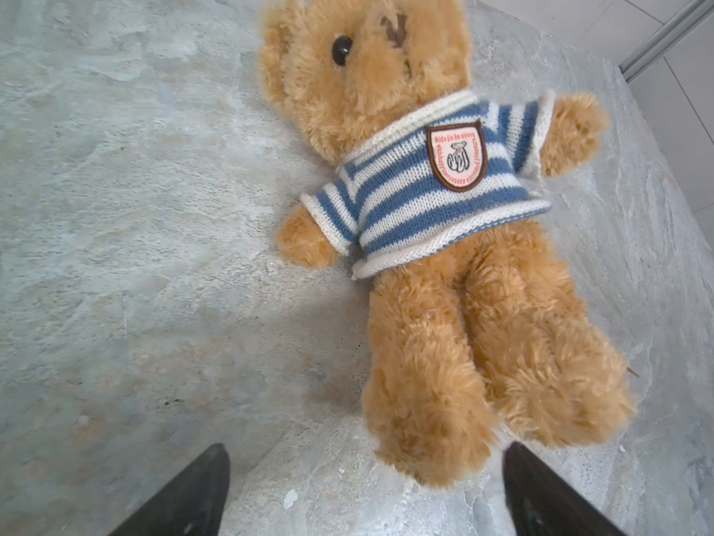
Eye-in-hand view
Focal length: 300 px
Out of the spot at (160,444) and the spot at (212,480), closest to the camera is the spot at (212,480).
The distance between the lens and the spot at (259,134) is 25.5 centimeters.
The distance between the camera and the spot at (9,207) comes out to 17.7 centimeters.
Comparing how far the spot at (474,334) and the spot at (614,480) are from the camera, the farther is the spot at (614,480).
